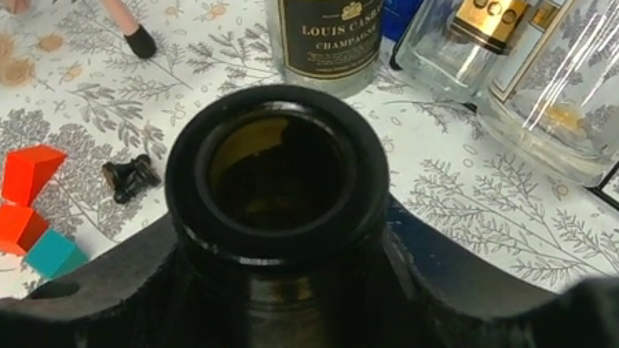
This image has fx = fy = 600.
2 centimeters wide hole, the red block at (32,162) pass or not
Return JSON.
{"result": false}

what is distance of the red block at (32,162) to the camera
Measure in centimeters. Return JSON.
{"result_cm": 41.3}

